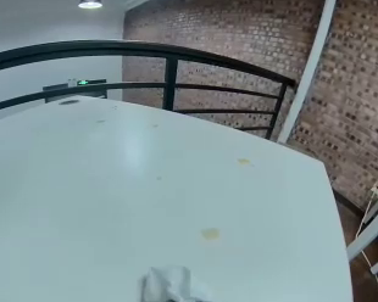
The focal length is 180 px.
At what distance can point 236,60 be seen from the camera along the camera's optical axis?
1.41 meters

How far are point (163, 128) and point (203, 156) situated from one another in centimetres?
12.7

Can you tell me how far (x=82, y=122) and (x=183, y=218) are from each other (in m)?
0.33

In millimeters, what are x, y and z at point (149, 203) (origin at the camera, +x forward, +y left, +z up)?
(168, 38, -49)

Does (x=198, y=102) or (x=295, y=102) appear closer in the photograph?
(x=295, y=102)

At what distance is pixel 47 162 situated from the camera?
0.22 meters

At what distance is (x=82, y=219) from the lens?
0.454ft

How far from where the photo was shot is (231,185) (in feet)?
0.71

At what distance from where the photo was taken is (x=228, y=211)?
0.17m

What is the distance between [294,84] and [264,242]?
238.0cm

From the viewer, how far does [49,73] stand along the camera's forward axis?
4.61 metres

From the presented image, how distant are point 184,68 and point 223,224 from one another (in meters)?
3.75

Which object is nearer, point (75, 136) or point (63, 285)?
point (63, 285)

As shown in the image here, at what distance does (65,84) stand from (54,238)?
6.47m

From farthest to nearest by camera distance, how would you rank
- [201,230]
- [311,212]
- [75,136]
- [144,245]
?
[75,136], [311,212], [201,230], [144,245]

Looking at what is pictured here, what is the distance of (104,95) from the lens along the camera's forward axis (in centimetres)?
599.9

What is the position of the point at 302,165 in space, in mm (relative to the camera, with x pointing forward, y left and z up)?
(315, -210, -18)

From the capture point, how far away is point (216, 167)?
0.829ft

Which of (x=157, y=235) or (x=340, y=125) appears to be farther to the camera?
(x=340, y=125)

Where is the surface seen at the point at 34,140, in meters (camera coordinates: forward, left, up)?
(0.282, 0.271, 0.036)

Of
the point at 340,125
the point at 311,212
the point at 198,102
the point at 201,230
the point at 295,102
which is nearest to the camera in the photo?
the point at 201,230

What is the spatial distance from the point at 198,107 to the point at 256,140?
123.10 inches

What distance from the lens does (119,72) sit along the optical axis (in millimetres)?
6015
